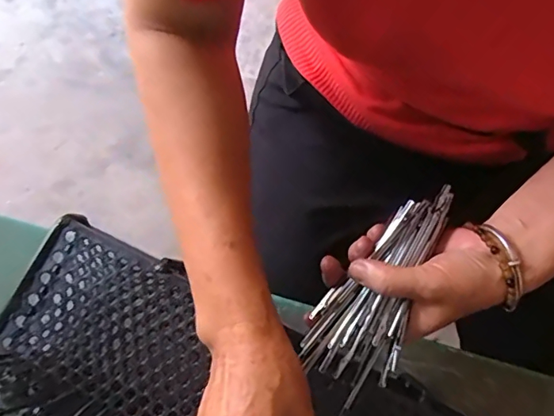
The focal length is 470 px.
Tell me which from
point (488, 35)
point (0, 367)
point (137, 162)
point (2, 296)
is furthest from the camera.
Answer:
point (137, 162)

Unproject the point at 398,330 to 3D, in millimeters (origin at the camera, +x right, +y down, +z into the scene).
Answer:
(84, 84, 329)

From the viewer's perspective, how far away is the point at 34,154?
110.7cm

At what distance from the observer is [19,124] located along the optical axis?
111.1 centimetres

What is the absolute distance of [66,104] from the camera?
1.135 meters

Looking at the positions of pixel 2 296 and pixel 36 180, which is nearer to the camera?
pixel 2 296

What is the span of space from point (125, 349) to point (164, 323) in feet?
0.113

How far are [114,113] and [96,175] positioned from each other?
0.504 feet

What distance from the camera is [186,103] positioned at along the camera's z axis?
30.5 cm

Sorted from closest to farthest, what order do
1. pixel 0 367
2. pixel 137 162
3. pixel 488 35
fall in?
pixel 488 35
pixel 0 367
pixel 137 162

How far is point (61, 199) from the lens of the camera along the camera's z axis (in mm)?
1097

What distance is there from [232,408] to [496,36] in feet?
0.844

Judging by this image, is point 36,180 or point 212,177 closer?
point 212,177

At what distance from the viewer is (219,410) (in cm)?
25.5

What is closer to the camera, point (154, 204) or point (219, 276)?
point (219, 276)

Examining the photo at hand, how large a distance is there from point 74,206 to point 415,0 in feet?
3.270

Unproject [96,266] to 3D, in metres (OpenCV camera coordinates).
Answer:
(-0.137, 0.044, 0.369)

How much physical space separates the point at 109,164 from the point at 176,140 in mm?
868

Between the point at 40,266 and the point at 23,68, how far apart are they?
0.974 m

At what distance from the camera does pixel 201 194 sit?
30.1 centimetres

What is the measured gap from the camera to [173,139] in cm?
30.7

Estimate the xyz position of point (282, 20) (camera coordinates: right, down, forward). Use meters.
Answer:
(0.006, -0.196, 0.480)

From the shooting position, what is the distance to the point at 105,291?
0.369 m
